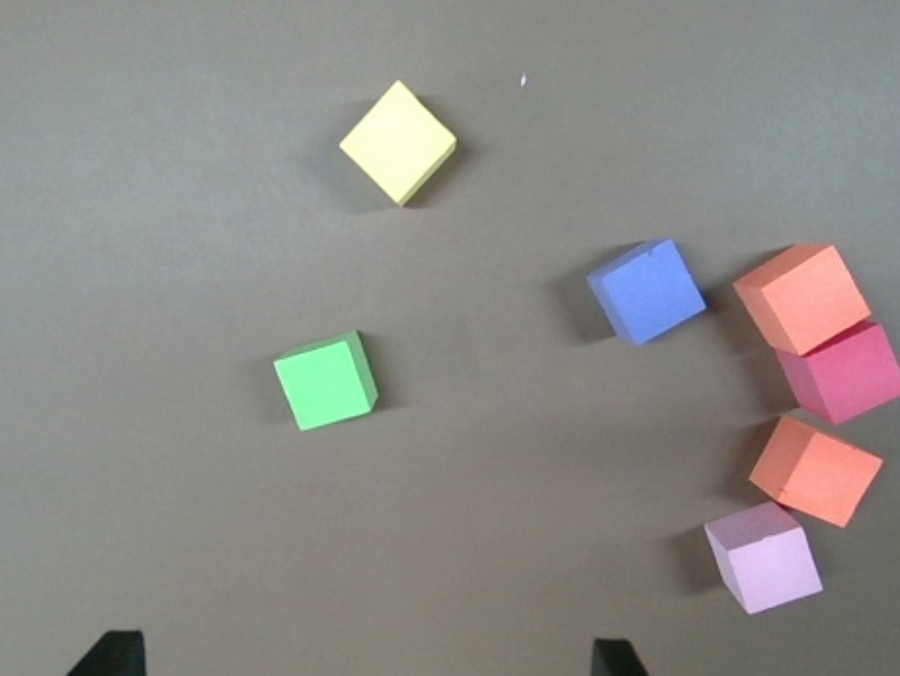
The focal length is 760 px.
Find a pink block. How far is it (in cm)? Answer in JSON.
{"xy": [758, 544], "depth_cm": 60.1}
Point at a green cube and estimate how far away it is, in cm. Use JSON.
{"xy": [325, 374], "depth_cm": 59.1}
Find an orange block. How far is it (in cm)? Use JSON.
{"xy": [820, 475], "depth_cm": 58.8}
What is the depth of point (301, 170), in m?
0.619
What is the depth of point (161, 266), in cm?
64.0
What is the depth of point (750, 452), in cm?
64.7
